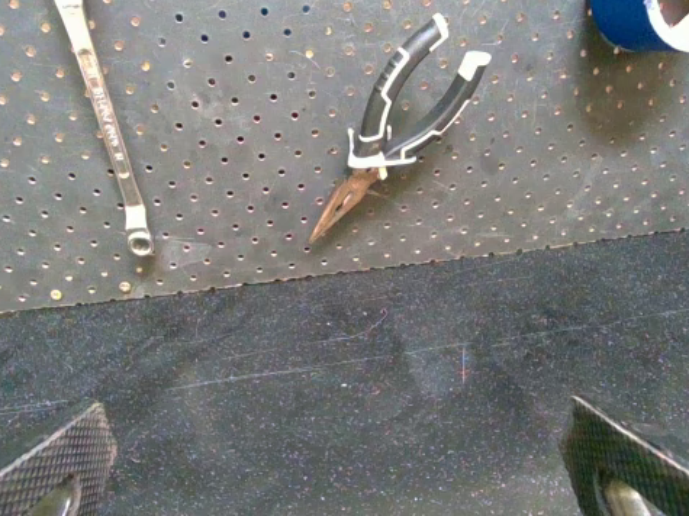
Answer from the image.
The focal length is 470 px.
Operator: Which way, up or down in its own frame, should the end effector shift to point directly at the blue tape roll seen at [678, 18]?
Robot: up
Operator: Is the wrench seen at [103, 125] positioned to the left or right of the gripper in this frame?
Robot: left
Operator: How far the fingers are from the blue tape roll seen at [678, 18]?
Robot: 37.7 cm
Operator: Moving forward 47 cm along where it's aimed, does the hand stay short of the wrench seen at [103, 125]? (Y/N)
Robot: N
